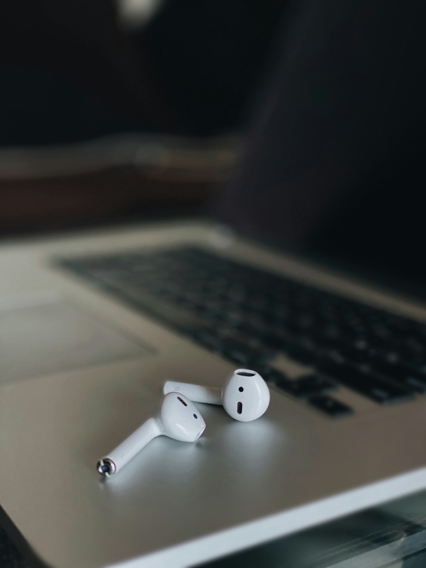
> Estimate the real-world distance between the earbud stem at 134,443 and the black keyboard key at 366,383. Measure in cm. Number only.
10.2
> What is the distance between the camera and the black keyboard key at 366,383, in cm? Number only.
37.5
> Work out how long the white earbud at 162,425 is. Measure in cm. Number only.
3.8
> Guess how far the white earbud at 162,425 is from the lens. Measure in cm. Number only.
32.9
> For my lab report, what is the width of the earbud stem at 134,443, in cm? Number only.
0.6
